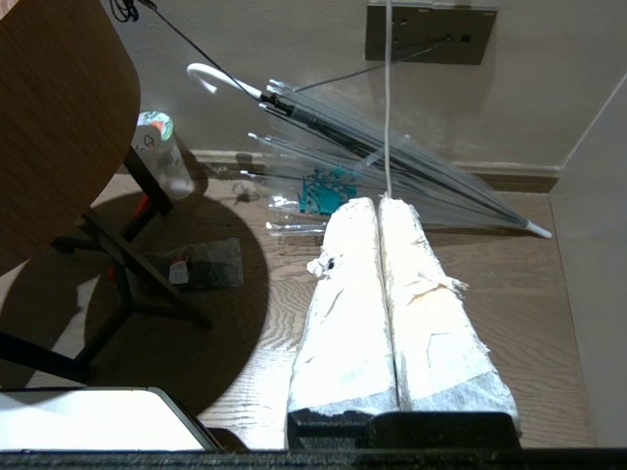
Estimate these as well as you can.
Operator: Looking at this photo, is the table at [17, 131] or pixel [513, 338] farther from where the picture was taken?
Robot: pixel [513, 338]
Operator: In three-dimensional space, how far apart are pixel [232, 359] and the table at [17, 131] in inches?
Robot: 21.2
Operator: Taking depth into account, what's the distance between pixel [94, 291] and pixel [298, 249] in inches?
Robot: 16.0
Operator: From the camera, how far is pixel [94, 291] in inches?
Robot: 33.3
